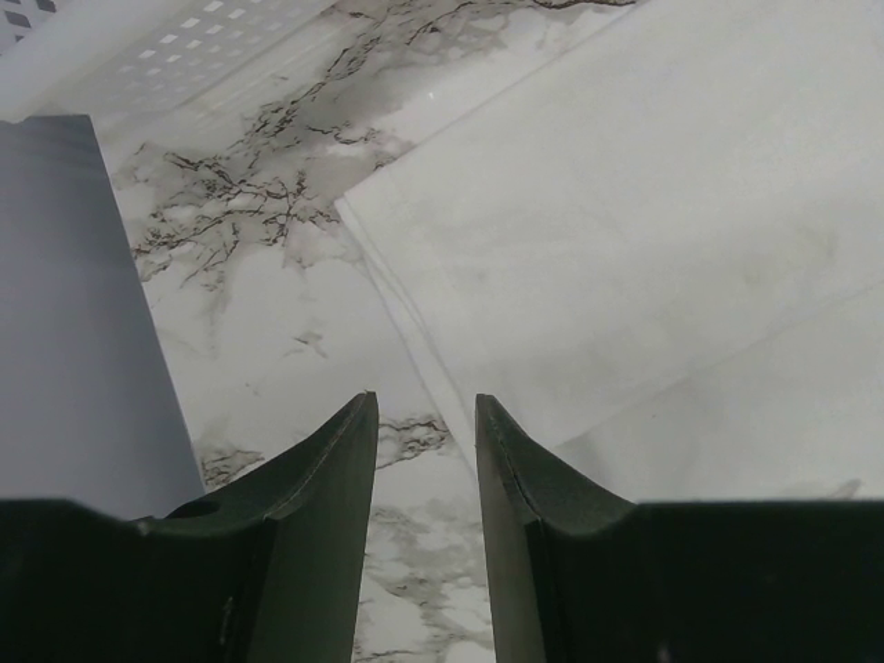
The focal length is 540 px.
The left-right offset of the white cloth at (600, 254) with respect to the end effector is 7 centimeters right.
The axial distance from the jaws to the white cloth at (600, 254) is 8 centimeters.
